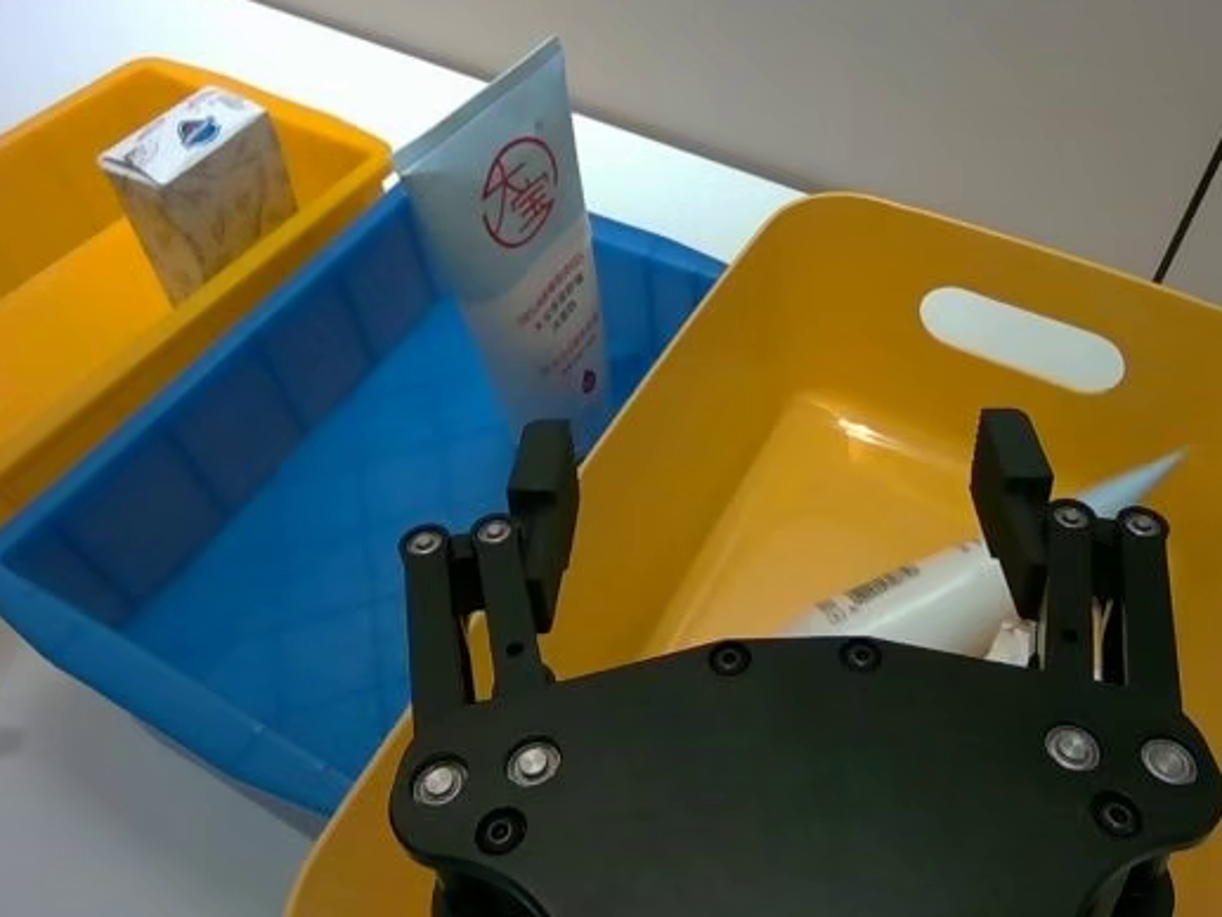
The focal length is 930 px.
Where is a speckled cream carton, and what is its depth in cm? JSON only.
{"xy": [202, 178], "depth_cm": 38.0}
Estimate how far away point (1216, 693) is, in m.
0.26
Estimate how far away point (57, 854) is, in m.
0.30
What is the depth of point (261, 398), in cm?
37.1
